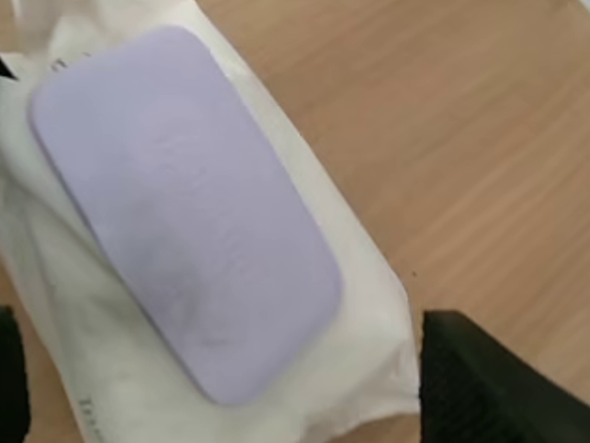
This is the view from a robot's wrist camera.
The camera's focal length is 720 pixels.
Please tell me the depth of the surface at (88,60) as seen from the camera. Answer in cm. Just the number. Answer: 21
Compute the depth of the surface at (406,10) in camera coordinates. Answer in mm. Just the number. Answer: 376
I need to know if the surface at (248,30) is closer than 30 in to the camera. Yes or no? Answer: Yes.
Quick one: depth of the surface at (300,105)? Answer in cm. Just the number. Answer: 34
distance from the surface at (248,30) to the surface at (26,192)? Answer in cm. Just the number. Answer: 17
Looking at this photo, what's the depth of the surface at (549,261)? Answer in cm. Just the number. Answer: 36
